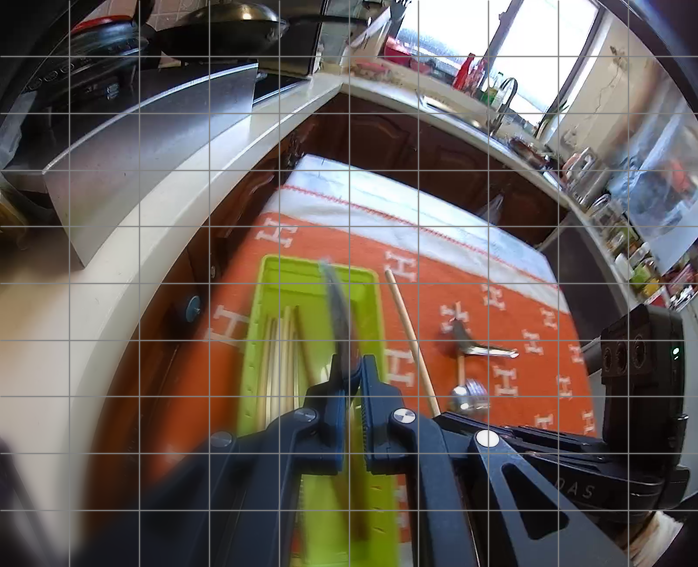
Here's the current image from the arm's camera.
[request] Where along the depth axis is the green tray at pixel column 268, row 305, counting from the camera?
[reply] Roughly 26.9cm.
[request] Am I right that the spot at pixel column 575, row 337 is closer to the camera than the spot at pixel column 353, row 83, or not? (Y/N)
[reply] Y
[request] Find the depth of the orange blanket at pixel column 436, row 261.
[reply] Looks like 40.2cm.
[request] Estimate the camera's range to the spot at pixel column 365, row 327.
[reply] That's 27.0cm.
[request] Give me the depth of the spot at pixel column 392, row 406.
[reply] I'd estimate 8.8cm.
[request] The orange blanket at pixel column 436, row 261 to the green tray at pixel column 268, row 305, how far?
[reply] The distance is about 26.5cm.
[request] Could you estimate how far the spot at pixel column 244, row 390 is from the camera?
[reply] It's about 17.8cm away.
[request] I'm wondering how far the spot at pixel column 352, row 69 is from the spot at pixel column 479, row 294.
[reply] That's roughly 113.9cm.
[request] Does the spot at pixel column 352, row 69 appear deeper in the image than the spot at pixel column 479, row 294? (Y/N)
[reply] Y
